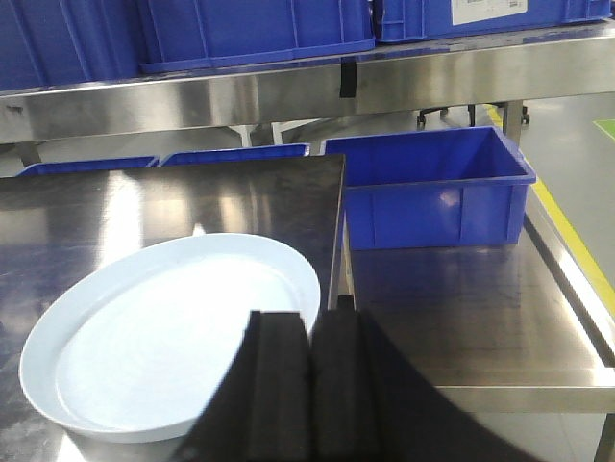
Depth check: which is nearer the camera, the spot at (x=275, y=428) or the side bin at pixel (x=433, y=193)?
the spot at (x=275, y=428)
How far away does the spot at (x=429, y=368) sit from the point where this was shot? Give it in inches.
31.2 inches
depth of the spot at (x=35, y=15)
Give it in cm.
60.8 centimetres
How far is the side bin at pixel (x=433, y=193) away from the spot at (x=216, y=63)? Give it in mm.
566 millimetres
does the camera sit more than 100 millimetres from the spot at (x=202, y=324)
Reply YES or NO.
YES
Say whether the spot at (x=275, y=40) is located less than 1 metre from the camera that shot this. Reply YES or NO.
YES
